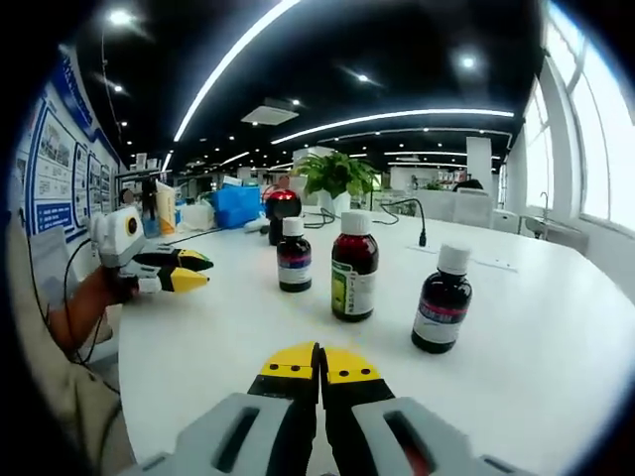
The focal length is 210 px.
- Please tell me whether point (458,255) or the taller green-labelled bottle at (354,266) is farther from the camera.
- the taller green-labelled bottle at (354,266)
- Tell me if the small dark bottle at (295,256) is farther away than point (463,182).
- no
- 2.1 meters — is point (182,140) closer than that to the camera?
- no
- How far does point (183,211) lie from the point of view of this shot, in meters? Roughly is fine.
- around 0.67 meters
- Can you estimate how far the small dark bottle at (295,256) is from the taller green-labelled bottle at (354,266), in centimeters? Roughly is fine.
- around 10 centimeters
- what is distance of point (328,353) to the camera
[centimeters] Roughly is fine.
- around 9 centimeters
